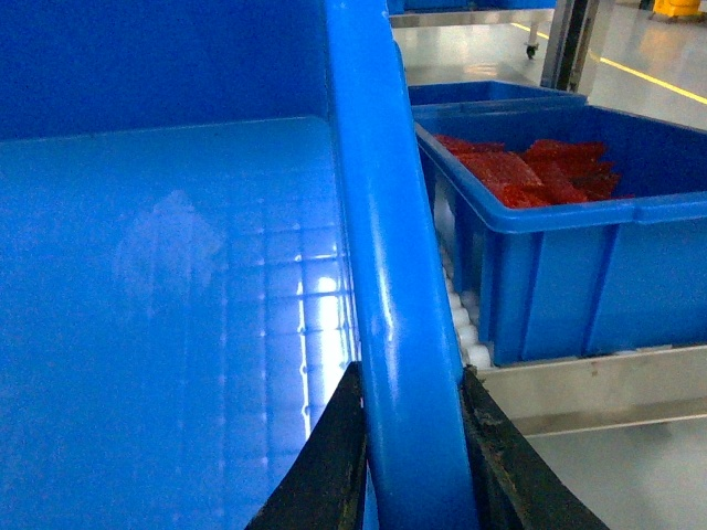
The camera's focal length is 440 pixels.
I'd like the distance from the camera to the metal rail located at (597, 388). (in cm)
44.0 centimeters from the camera.

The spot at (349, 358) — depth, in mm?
Close to 241 millimeters.

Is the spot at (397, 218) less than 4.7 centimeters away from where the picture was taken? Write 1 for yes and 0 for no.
0

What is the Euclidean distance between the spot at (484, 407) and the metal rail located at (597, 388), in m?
They're about 0.428 meters apart.

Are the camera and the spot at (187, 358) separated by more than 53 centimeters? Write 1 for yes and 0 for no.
0

